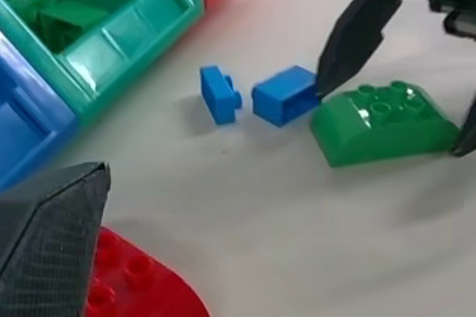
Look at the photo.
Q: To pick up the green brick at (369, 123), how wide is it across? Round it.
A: 3 cm
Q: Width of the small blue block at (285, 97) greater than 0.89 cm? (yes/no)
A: yes
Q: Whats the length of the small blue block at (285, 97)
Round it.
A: 3 cm
